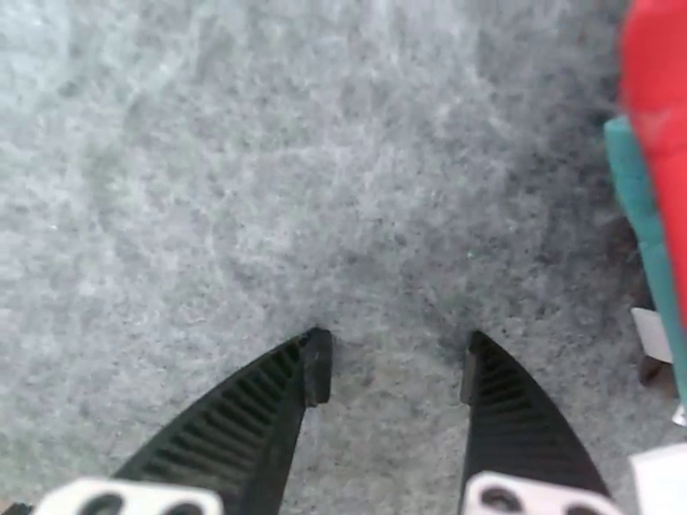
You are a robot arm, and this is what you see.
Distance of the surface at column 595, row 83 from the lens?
Around 13.5 centimeters

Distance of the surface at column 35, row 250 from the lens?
Around 15.1 centimeters

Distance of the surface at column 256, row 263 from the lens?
Around 15.3 centimeters

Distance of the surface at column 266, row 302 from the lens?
Around 15.8 centimeters

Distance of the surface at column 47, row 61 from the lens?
Around 13.4 centimeters

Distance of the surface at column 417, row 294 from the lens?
Around 15.7 centimeters

